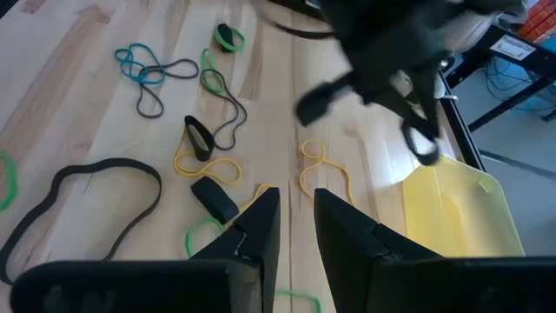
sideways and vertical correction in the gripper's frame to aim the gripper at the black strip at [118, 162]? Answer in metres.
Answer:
left: 0.171m, then down: 0.051m
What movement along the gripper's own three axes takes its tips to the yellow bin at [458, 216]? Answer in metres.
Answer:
right: 0.272m, then down: 0.187m, then forward: 0.278m
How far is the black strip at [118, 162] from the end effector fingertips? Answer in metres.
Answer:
approx. 0.245m
